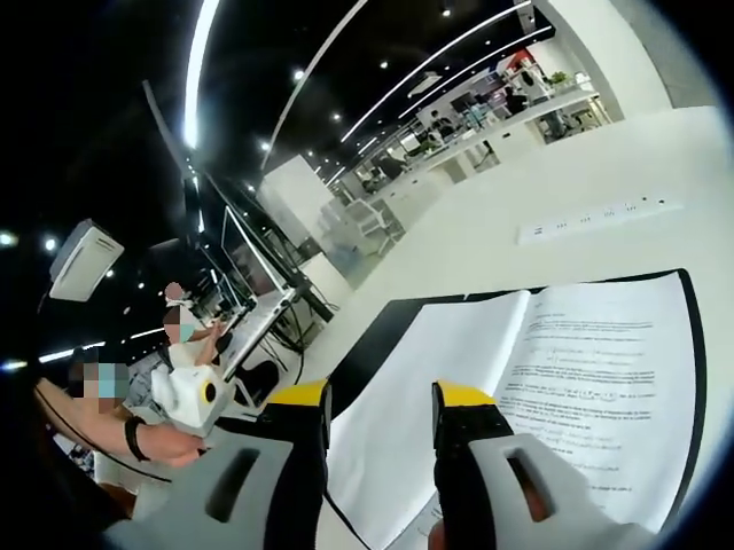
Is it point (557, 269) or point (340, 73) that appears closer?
point (557, 269)

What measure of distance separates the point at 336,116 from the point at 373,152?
117.2 centimetres

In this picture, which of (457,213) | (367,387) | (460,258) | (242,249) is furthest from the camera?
(457,213)

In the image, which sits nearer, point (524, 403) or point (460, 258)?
point (524, 403)

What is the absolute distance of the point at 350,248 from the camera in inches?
157.09

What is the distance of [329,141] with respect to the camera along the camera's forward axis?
15.152ft

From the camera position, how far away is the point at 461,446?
0.063 metres

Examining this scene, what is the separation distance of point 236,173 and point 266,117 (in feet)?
4.210

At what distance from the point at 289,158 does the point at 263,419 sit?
540.4cm

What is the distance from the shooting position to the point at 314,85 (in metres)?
2.868

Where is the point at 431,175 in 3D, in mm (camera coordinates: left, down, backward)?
(-594, -1120, -2383)

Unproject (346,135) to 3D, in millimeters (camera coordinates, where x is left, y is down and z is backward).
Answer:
(653, -3208, -4668)

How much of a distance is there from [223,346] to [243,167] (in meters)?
4.189

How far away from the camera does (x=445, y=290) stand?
15.00 inches

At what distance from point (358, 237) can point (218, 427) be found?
358.9cm

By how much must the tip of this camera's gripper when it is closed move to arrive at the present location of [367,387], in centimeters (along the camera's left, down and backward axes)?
(1.6, 8.5, -18.1)

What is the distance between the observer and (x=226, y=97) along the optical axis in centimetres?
196.9

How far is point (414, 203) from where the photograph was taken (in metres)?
2.609

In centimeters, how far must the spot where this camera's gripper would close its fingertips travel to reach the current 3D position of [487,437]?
7.1

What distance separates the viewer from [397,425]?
21.9 cm

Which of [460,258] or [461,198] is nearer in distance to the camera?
[460,258]

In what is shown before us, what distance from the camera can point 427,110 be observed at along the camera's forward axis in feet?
14.264

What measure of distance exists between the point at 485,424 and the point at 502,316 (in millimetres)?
197

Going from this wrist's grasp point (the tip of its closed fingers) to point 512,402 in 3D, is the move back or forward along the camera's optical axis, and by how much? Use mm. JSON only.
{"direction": "forward", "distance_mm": 29}

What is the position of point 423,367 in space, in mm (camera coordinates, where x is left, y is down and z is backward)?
(-56, 104, -272)

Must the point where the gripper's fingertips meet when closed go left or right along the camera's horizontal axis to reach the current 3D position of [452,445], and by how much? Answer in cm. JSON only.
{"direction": "right", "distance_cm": 2.2}

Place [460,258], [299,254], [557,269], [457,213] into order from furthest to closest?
[299,254]
[457,213]
[460,258]
[557,269]
